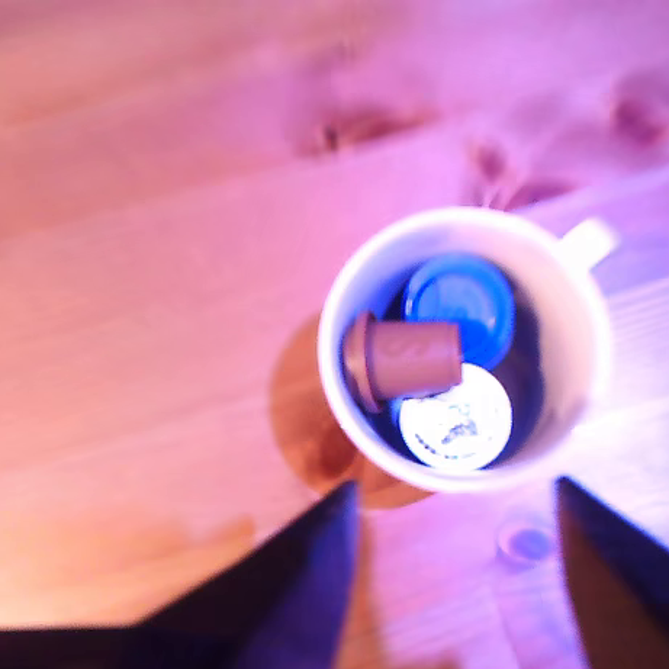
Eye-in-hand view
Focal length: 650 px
How wide does the hand have to open to take the cup near x=547, y=269?
8.4 centimeters
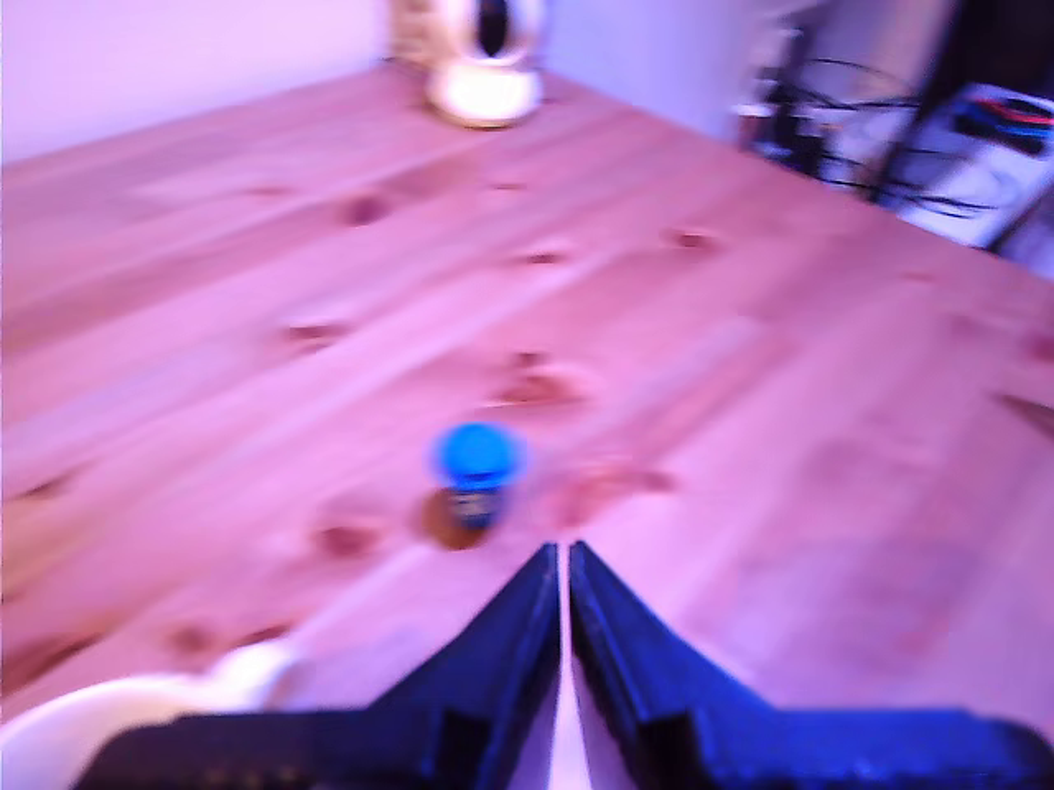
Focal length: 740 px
How wide does the hand have to open to take the blue coffee capsule?
2.8 centimeters
